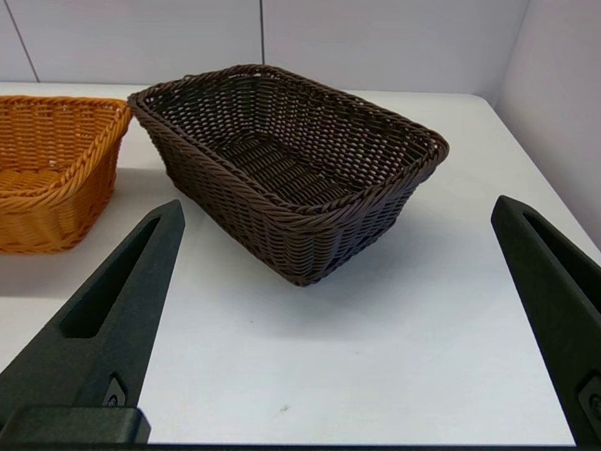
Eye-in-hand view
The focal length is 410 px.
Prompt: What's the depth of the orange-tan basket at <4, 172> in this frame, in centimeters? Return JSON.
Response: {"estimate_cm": 48.5}

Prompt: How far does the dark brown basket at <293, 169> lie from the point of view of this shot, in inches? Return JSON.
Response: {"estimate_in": 19.0}

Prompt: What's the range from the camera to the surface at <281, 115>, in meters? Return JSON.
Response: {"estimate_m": 0.512}

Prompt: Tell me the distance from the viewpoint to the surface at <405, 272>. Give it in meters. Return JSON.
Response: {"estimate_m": 0.363}

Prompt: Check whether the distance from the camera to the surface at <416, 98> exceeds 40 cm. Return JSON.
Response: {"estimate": true}

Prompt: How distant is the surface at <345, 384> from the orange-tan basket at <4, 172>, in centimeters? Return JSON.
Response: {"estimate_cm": 47.3}

